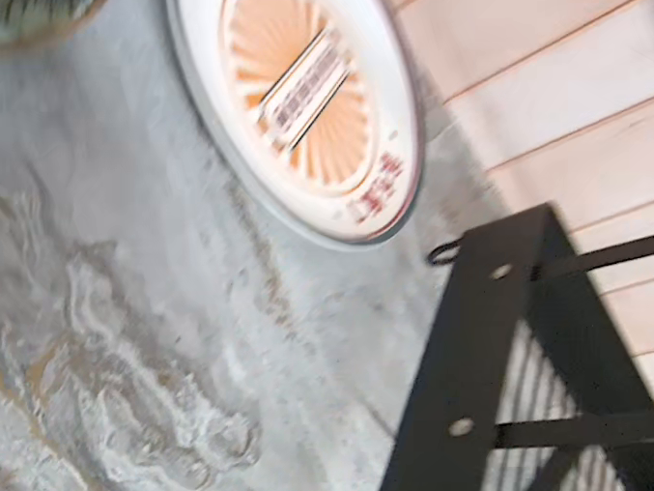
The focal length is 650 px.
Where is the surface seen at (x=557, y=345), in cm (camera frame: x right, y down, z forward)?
(14.6, 6.3, 42.8)

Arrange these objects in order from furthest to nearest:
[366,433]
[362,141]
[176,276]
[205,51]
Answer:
1. [362,141]
2. [366,433]
3. [205,51]
4. [176,276]

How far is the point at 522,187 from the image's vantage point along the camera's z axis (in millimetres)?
530

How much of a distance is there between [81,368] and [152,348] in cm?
3.0

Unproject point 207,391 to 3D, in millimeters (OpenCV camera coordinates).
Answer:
(-48, 55, 249)

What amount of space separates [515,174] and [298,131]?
25.2 cm

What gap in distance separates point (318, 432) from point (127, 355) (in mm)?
101

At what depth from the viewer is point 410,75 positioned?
403mm

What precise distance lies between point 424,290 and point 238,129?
15.7cm

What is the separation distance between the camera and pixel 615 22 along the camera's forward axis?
1.455 feet

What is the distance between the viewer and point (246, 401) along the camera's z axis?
0.26 meters

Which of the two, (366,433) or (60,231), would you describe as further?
(366,433)

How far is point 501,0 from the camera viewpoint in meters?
0.45

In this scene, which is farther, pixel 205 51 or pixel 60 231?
pixel 205 51

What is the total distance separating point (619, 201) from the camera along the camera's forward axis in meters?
0.52

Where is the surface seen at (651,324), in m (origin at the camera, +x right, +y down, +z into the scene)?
(0.276, 0.068, 0.582)

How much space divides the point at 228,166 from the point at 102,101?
62 millimetres

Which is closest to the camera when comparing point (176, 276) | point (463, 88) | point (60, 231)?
point (60, 231)

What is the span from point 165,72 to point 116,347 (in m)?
0.12

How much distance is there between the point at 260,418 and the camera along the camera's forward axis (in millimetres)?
267

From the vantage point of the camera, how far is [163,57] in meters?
0.28

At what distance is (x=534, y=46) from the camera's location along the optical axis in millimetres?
464
